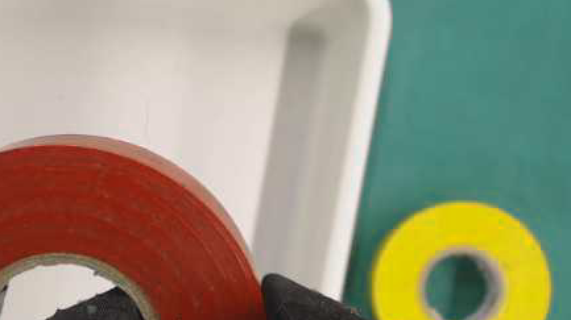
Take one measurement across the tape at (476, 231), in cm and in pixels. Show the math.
Real span: about 7.7 cm
Opposite edges: (384, 241), (546, 315)
Apparent span = sqrt((546 - 384)^2 + (315 - 241)^2) = 178 px
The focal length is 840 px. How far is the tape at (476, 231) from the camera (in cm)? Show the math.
Depth = focal length * real span / apparent span = 840 * 7.7 / 178 = 36.3 cm
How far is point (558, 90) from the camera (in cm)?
38.5
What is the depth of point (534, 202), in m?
0.39
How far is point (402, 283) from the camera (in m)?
0.37
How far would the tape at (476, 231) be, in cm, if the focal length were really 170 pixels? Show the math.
Depth = focal length * real span / apparent span = 170 * 7.7 / 178 = 7.4 cm
